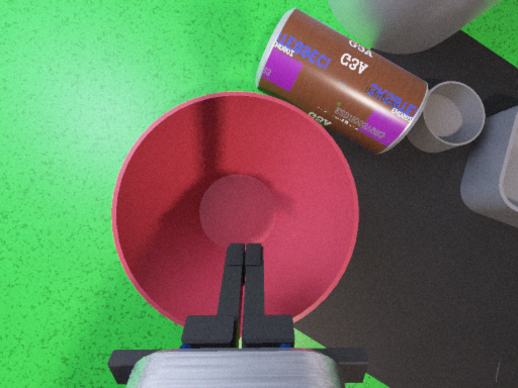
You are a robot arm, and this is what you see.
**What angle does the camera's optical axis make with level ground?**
83 deg.

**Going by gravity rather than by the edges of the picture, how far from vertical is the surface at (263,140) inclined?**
32 deg.

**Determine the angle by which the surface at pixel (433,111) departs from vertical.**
90 deg.

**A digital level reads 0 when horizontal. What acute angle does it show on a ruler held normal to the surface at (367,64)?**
79 deg.

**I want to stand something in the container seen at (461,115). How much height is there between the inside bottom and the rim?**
2.2 cm.

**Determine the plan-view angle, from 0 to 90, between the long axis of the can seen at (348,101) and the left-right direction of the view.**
28 deg.

